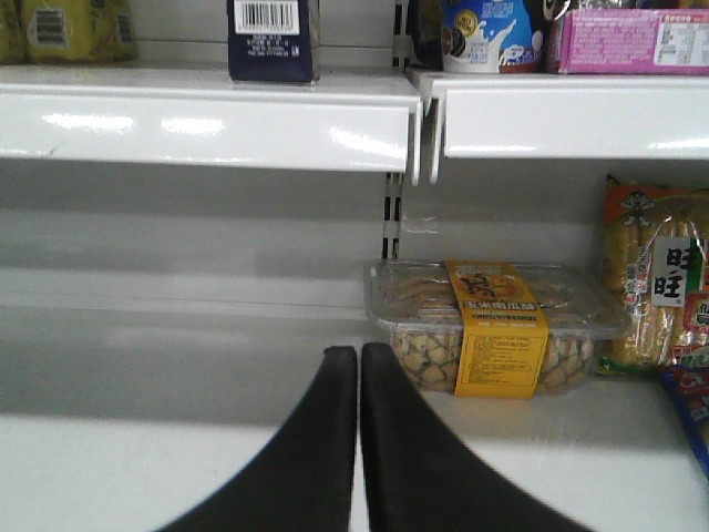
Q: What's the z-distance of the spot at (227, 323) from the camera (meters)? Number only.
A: 0.657
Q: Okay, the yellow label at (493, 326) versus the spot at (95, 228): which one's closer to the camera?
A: yellow label at (493, 326)
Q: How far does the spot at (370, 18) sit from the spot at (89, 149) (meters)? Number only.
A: 0.360
